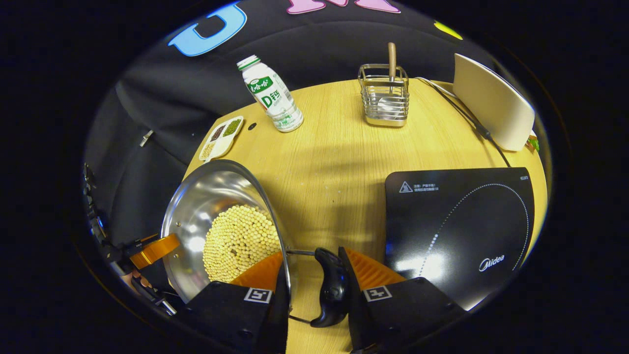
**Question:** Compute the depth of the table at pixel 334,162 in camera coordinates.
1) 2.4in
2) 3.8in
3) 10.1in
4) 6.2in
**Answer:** 3)

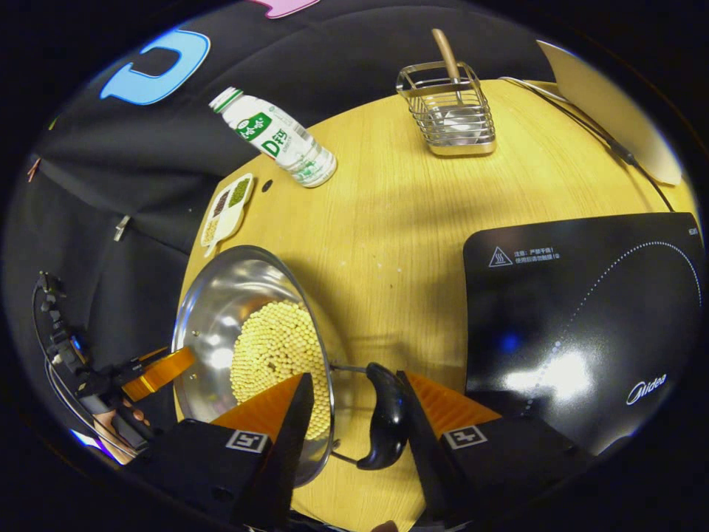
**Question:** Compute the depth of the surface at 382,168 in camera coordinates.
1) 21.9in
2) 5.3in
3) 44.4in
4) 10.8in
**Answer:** 4)

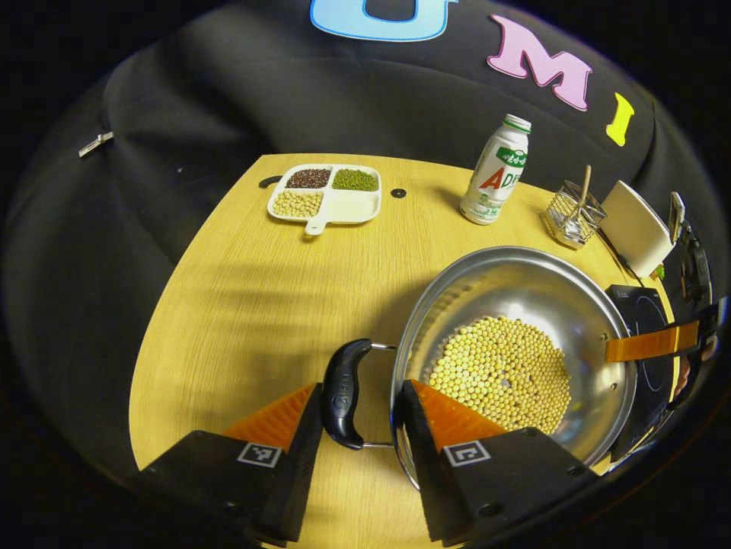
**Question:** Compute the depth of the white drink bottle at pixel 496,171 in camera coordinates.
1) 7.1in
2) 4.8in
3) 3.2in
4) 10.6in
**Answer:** 4)

